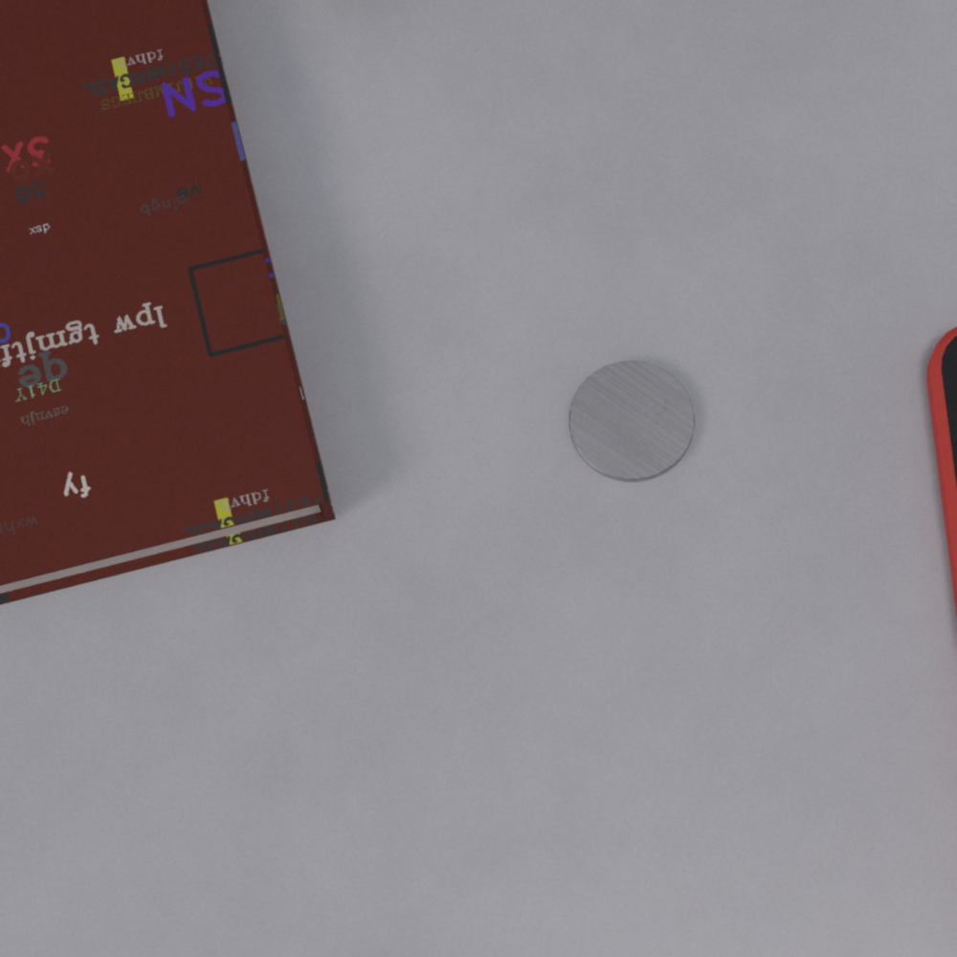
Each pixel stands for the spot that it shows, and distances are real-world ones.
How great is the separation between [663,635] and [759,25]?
135mm

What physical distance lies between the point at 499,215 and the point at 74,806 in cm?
14.8

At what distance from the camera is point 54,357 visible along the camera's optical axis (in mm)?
475

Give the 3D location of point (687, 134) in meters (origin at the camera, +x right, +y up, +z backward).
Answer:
(0.044, 0.072, -0.499)

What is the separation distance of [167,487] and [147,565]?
0.72 inches

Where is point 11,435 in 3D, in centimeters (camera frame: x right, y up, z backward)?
(-9.2, 0.8, -47.0)

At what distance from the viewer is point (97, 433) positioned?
1.542ft

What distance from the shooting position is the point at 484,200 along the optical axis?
496 millimetres

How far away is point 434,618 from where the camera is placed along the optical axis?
47.1 cm

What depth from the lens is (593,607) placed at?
0.47 metres

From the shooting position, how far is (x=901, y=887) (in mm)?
452

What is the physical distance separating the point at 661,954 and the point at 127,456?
141 millimetres

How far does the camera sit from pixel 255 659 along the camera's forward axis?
1.540 feet

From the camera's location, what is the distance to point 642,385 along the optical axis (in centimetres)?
48.1

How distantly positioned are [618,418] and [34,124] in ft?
0.44

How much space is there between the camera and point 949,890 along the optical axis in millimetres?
452

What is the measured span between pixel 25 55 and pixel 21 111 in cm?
1.3

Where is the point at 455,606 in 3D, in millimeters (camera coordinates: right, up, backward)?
(-5, -25, -471)
